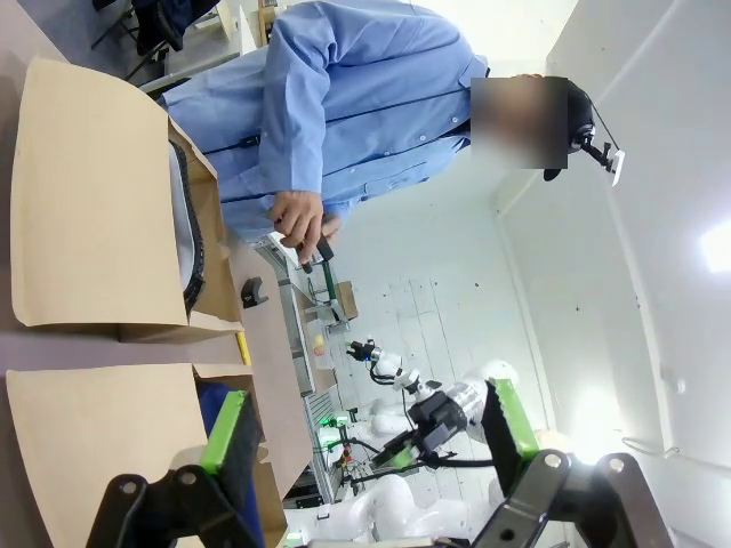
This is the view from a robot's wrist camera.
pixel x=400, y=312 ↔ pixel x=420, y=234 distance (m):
0.72
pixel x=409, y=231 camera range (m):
3.68
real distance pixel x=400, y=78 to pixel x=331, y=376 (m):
2.09
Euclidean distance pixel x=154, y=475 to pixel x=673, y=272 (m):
2.15
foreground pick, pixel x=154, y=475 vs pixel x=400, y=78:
pixel x=154, y=475
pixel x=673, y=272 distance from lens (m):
1.63
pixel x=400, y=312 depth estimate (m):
3.55
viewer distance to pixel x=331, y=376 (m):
2.51
